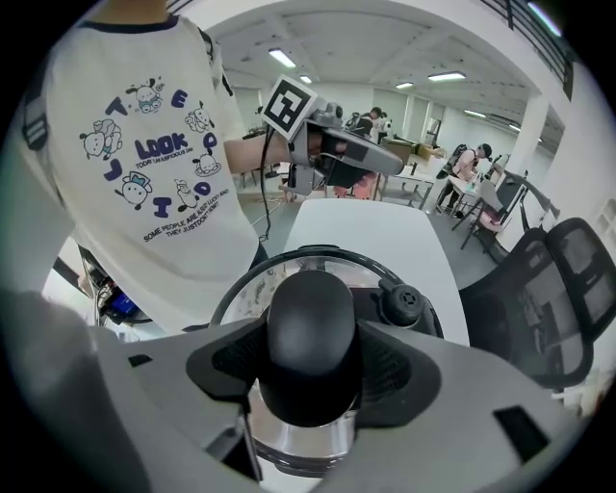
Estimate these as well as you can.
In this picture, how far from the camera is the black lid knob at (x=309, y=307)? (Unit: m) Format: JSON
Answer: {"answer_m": 0.097}
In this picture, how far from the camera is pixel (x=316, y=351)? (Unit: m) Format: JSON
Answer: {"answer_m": 0.082}
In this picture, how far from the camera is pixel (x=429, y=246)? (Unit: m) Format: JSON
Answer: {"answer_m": 0.501}
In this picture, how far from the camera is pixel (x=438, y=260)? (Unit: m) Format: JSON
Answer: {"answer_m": 0.453}
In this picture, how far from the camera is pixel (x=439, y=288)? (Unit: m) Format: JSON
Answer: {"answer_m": 0.385}
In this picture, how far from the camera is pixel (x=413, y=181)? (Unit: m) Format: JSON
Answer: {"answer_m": 1.811}
